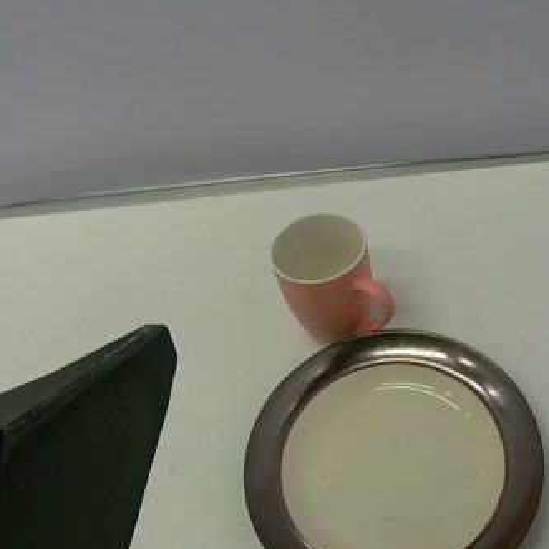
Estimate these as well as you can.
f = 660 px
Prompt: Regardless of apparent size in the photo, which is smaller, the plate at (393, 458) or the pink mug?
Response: pink mug

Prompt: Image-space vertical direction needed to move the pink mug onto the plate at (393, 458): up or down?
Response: down

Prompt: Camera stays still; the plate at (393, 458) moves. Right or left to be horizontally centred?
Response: left

